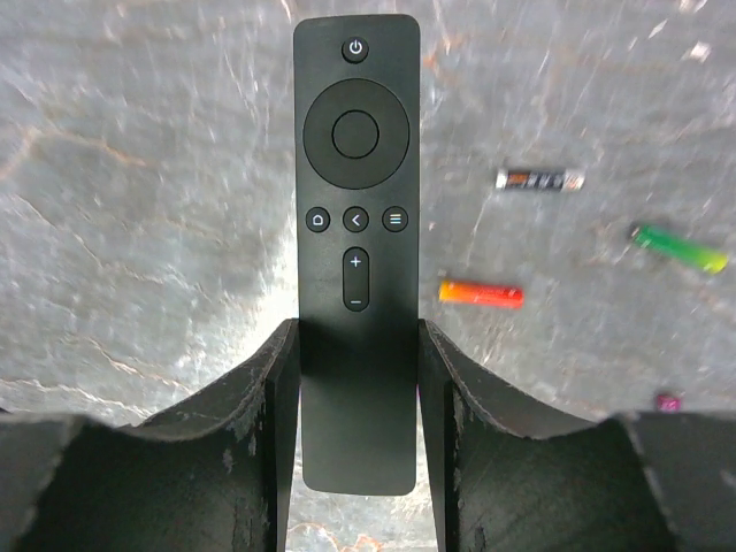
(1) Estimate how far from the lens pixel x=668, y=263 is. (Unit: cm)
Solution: approximately 22.7 cm
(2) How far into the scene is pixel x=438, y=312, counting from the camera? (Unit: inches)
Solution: approximately 9.6 in
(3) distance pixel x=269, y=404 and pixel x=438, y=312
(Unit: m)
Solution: approximately 0.168 m
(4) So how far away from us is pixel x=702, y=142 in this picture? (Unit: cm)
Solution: approximately 22.2 cm
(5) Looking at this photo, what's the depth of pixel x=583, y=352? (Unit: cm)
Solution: approximately 23.5 cm
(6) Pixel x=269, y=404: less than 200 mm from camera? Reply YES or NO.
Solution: YES
